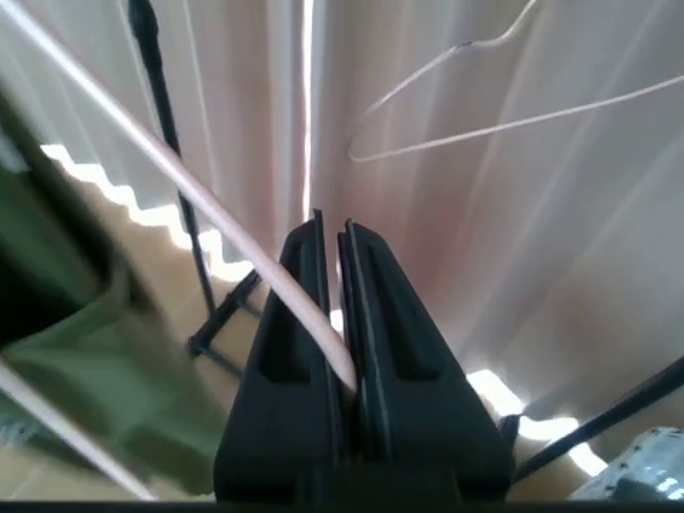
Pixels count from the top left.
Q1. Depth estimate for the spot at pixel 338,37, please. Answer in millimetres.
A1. Roughly 640 mm.

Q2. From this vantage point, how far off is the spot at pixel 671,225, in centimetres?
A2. It's about 69.7 cm away.

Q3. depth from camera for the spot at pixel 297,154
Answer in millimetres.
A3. I'd estimate 860 mm.

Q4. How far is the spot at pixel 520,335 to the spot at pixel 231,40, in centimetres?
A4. Roughly 82.2 cm.

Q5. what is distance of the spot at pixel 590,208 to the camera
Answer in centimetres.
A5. About 72.5 cm from the camera.

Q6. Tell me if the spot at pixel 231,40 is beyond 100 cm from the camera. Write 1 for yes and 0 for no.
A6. 0

